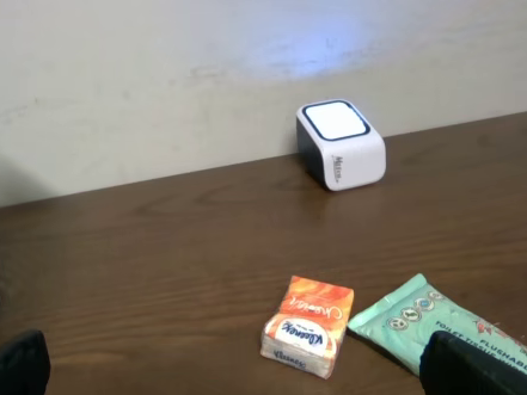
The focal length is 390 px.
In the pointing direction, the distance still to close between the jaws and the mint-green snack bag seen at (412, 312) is 16.8 cm.
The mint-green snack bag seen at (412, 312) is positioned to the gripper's right.
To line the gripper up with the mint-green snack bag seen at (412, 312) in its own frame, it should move 14.3 cm right and 12.9 cm down.
